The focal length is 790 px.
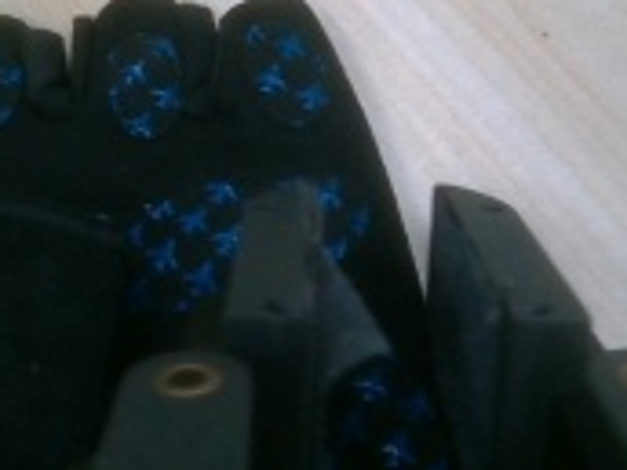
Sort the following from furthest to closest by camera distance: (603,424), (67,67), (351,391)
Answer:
1. (67,67)
2. (351,391)
3. (603,424)

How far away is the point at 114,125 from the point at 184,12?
0.022 m

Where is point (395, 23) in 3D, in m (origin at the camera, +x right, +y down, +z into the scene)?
(0.013, -0.034, 0.127)

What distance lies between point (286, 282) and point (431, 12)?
67 mm

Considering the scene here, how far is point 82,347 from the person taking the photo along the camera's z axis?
9.0 centimetres

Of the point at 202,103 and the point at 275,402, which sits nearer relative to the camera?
the point at 275,402

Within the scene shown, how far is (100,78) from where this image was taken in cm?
10.7

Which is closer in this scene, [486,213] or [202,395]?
[202,395]

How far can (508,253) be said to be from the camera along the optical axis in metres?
0.083

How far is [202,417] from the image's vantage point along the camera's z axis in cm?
6.6

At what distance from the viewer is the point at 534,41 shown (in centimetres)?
12.3

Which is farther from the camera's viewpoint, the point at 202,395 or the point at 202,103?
the point at 202,103

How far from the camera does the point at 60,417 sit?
8.7 cm

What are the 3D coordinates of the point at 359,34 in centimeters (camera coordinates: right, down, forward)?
(0.7, -3.3, 12.8)

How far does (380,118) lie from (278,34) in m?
0.022

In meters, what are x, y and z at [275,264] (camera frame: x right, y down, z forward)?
(-0.004, 0.003, 0.082)

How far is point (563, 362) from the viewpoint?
0.074 metres

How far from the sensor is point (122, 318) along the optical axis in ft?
0.311

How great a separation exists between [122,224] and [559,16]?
75mm

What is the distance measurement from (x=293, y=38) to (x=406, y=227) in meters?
0.030

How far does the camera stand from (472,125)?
120 millimetres

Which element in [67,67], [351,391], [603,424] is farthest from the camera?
[67,67]

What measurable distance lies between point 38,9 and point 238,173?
0.064 meters
